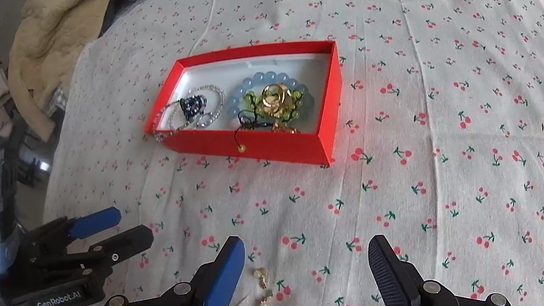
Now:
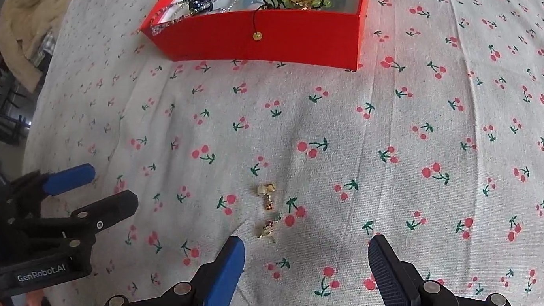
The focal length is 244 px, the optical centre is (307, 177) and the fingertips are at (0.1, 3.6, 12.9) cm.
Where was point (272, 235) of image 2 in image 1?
out of view
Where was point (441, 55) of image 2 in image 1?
[407, 138]
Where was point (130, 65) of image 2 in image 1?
[141, 152]
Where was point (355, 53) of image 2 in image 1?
[324, 156]
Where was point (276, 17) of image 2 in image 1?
[253, 137]
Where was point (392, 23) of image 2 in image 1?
[363, 109]
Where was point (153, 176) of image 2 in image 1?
[172, 257]
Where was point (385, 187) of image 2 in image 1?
[352, 271]
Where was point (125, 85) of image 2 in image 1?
[139, 172]
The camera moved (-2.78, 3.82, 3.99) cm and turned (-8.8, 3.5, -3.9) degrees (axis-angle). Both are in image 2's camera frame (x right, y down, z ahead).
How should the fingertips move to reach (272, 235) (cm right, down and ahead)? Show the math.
Match in image 1: out of view, so can't triangulate
Estimated depth ≈ 14.5 cm
Right of the camera = (x − centre x) × depth ÷ focal length = (272 − 307) × 14.5 ÷ 244 = -2.1 cm
Down from the camera = (y − centre y) × depth ÷ focal length = (235 − 177) × 14.5 ÷ 244 = 3.4 cm
From the fingertips = (right, down, depth) − fingertips = (-2.1, 3.4, 14.5) − (0.1, 3.6, 12.9) = (-2.2, -0.2, 1.6) cm
Would closing now pinch that exact spot? no
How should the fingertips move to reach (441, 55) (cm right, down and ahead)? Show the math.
Match in image 1: (407, 138)
Lens distortion: too large to triangulate
Estimated depth ≈ 15.4 cm
Right of the camera ≈ 10.6 cm
Down from the camera ≈ -9.6 cm
From the fingertips = (right, down, depth) − fingertips = (10.6, -9.6, 15.4) − (0.1, 3.6, 12.9) = (10.5, -13.2, 2.5) cm
Would closing now pinch that exact spot? no
